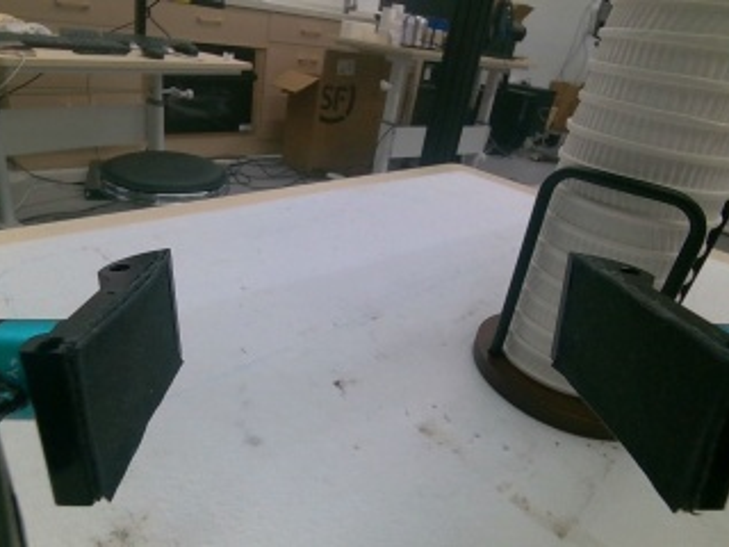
Q: How far is the surface at <538, 181> to the surface at <349, 525>? Answer in centimetres. Reply in plain English.
A: Straight-line distance, the surface at <538, 181> to the surface at <349, 525>: 352 centimetres.
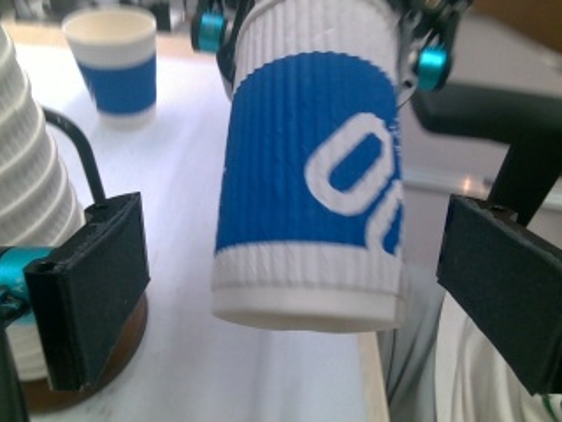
Q: How far is the surface at <2, 109> to the surface at <43, 268>? Answer in centimetres. Reply in plain English.
A: Straight-line distance, the surface at <2, 109> to the surface at <43, 268>: 8 centimetres.
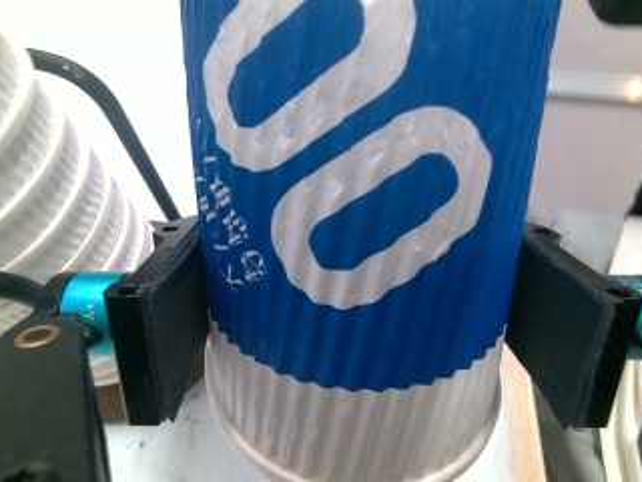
Q: How far is the surface at <390, 434> to the surface at <161, 63>? Answer in centimetres. Reply in plain English.
A: Straight-line distance, the surface at <390, 434> to the surface at <161, 63>: 34 centimetres.
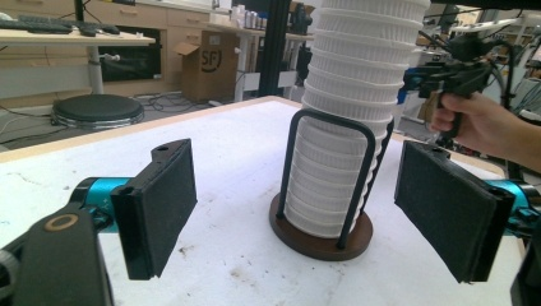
Q: How far is the surface at <230, 213> to the surface at <239, 232>? Answer in centimetres. Reply in plain English.
A: Straight-line distance, the surface at <230, 213> to the surface at <239, 232>: 3 centimetres.
